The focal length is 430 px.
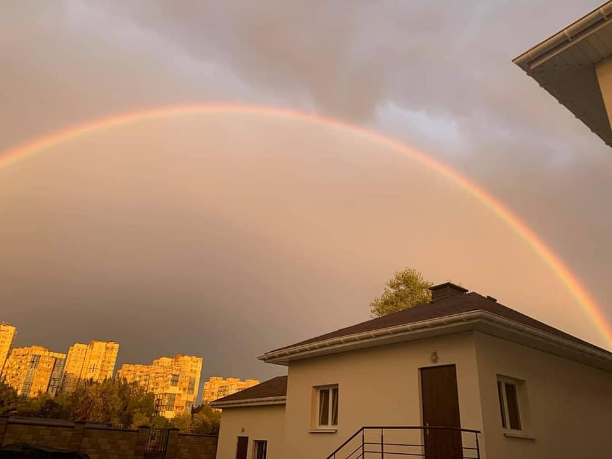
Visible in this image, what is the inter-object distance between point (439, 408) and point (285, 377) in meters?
13.3

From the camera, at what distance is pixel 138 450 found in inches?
764

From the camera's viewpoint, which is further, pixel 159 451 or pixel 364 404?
pixel 159 451

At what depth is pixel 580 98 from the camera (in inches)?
275

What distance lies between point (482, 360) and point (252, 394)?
11.9 meters

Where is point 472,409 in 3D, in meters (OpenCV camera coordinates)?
(3.27, 3.55, 8.48)

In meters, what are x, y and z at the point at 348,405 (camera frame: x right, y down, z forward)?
(1.09, 4.51, 11.03)

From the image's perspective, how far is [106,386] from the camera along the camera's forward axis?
160 feet

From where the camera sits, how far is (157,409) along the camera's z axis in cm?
6050

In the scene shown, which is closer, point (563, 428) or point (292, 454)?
point (563, 428)

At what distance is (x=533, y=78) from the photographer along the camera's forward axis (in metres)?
6.66

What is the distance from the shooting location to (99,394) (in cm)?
4750

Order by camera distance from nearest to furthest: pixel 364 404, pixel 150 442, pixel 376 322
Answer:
pixel 364 404
pixel 376 322
pixel 150 442

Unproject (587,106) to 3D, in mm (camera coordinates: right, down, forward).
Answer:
(4666, -2034, 7145)

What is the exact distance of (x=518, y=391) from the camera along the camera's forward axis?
9.48 m

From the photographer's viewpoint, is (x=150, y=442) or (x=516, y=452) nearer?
(x=516, y=452)

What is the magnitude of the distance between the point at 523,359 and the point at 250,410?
11015 millimetres

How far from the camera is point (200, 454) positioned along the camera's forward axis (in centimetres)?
2203

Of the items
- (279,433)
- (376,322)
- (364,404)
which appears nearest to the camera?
(364,404)

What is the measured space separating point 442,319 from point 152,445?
57.1ft

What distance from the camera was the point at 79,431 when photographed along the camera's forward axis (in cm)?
1809

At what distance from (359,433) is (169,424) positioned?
1938 inches

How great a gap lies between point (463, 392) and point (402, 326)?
178cm
